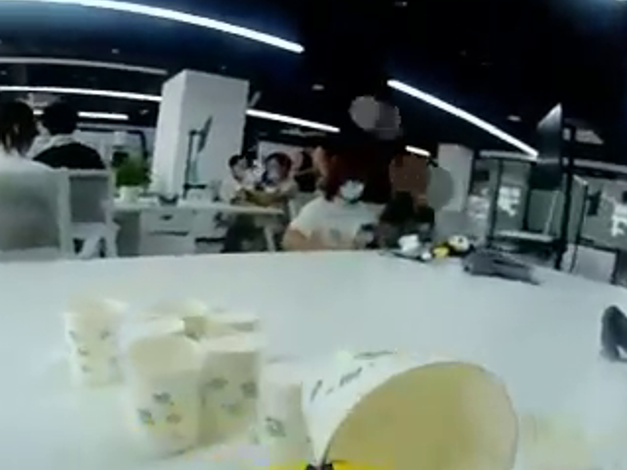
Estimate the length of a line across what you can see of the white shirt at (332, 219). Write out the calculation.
Physical size ≈ 33.4 cm
Edges: (297, 214), (367, 225)
Size in the image = √((367 - 297)² + (225 - 214)²) = 71 px
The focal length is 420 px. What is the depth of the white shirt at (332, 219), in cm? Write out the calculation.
Depth = focal length · physical size / size in the image = 420 · 33.4 / 71 = 197.6 cm
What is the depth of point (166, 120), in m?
4.85
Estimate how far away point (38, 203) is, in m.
1.07
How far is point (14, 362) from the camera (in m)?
0.38
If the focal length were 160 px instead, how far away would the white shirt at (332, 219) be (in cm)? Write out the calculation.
Depth = focal length · physical size / size in the image = 160 · 33.4 / 71 = 75.3 cm
